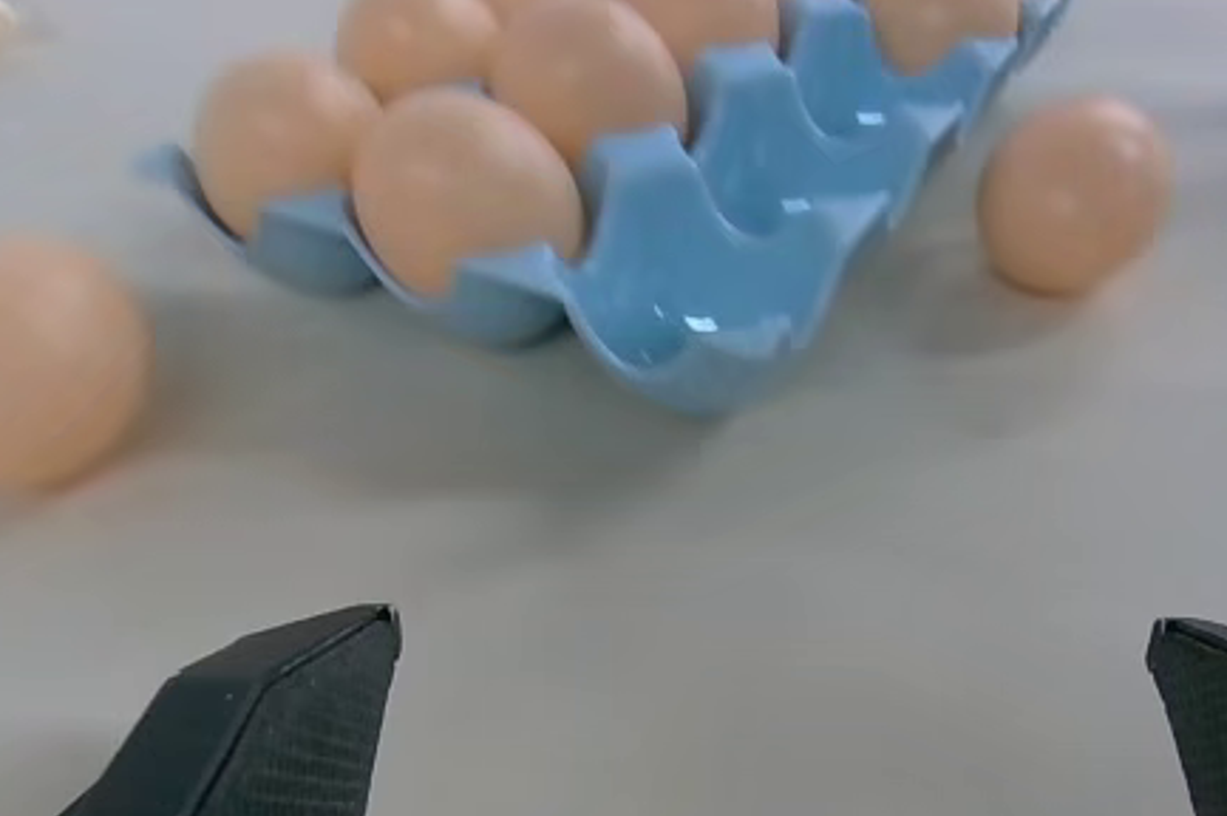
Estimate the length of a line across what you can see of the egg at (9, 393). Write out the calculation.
Real size: about 4.2 cm
Opposite edges: (9, 239), (9, 491)
Size in the image = 491 - 239 = 252 px
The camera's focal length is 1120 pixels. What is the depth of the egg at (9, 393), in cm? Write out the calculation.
Depth = focal length * real size / size in the image = 1120 * 4.2 / 252 = 18.7 cm
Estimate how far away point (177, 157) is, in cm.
23.4
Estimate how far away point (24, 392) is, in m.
0.18
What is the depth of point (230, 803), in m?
0.07
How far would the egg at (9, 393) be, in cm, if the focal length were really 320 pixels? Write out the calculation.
Depth = focal length * real size / size in the image = 320 * 4.2 / 252 = 5.3 cm
